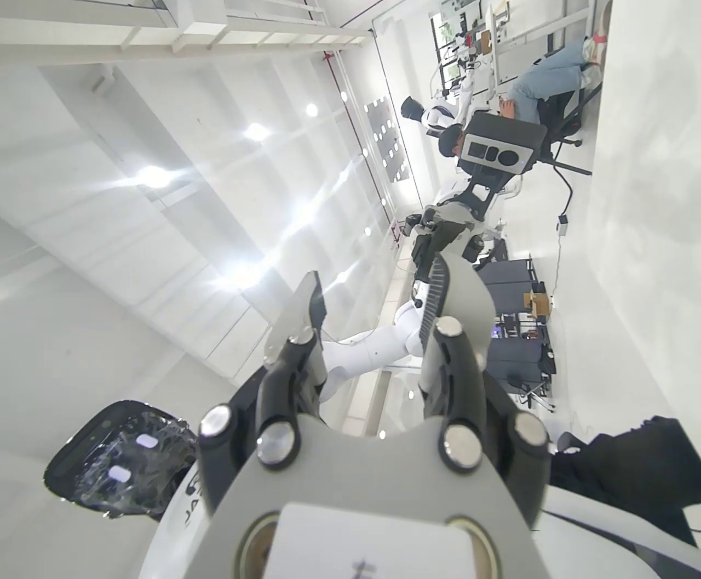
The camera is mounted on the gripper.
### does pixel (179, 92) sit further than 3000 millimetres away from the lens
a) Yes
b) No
a

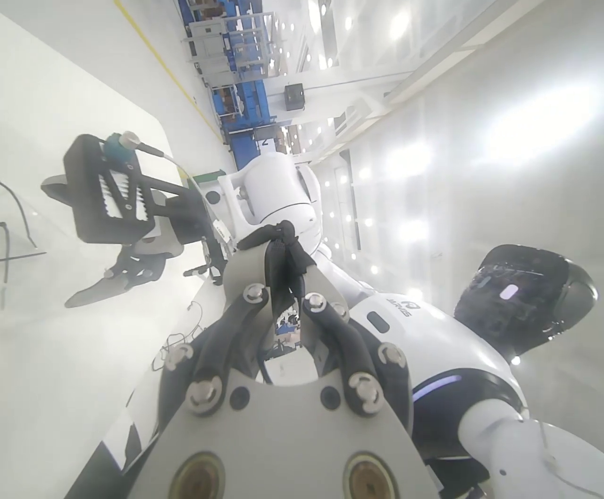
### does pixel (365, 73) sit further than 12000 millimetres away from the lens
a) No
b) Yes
a

